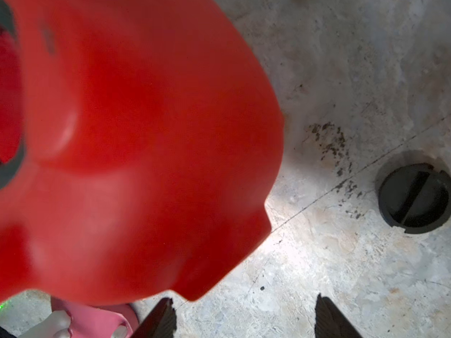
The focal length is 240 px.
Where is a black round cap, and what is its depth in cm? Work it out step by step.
Position in the image: (418, 196)
Edges: (411, 163), (423, 233)
Apparent span = √((423 − 411)² + (233 − 163)²) = 71 px
Physical span ≈ 3.5 cm
Depth = focal length × physical span ÷ apparent span = 240 × 3.5 ÷ 71 = 11.8 cm
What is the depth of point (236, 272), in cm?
16.3
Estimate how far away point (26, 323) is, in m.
0.225
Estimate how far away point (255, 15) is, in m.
0.126
